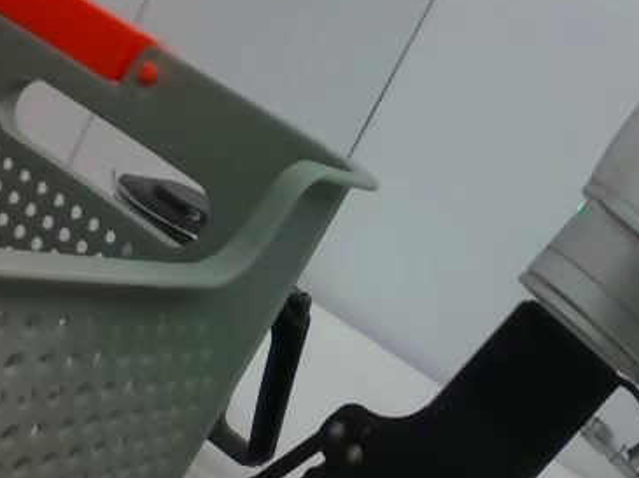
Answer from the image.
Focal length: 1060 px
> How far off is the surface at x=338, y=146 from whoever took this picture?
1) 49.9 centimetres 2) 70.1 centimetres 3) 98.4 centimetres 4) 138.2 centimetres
3) 98.4 centimetres
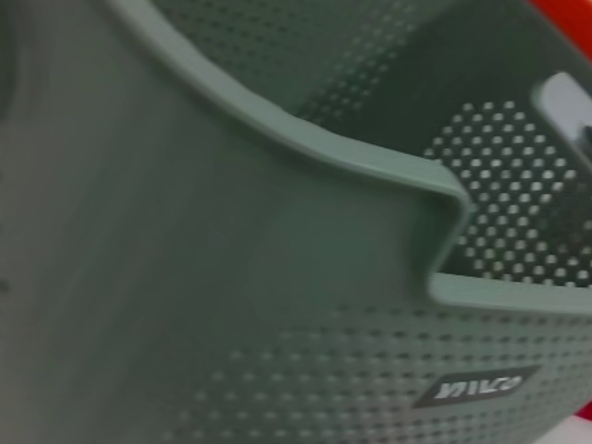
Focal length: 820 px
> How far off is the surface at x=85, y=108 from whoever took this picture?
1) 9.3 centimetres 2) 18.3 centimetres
2) 18.3 centimetres
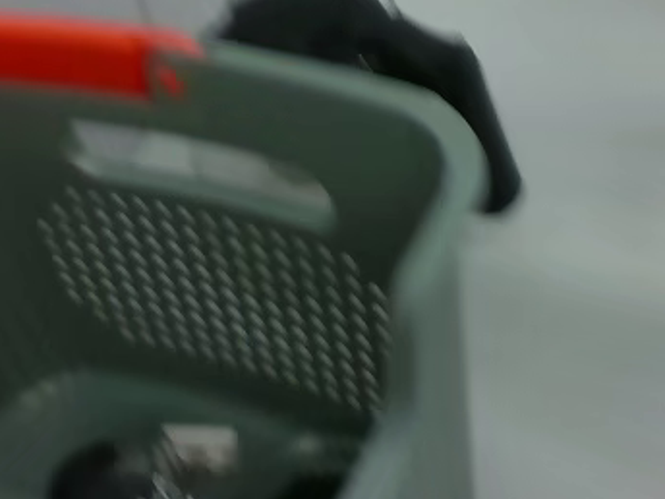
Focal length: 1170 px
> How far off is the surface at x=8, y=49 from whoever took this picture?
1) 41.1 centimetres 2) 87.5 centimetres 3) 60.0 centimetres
1) 41.1 centimetres
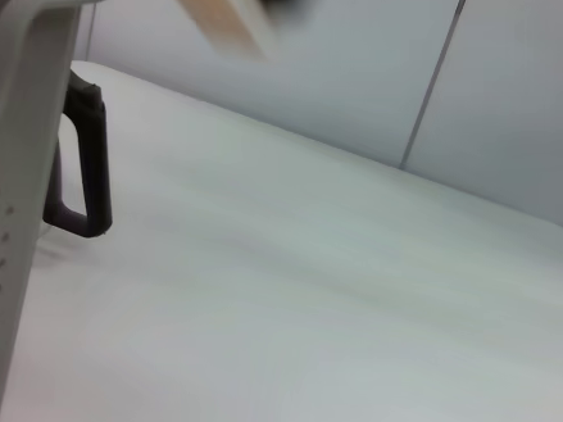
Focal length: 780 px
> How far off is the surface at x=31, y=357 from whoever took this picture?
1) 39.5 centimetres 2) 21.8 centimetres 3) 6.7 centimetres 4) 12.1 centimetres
1) 39.5 centimetres
